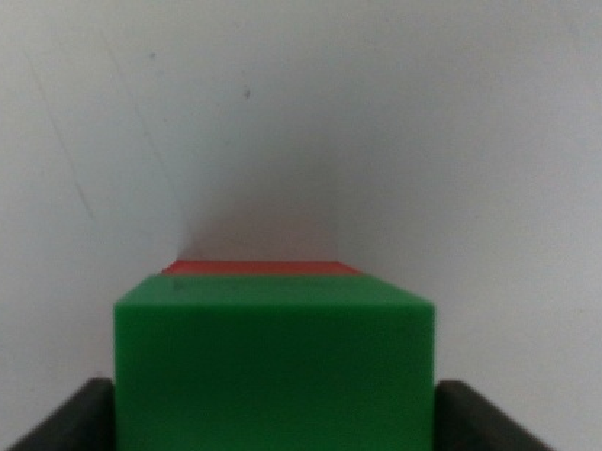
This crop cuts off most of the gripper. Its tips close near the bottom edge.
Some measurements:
> Are the gripper fingertips closer than 3 centimetres to the green cube at (276, 392)? Answer yes or no.
Yes
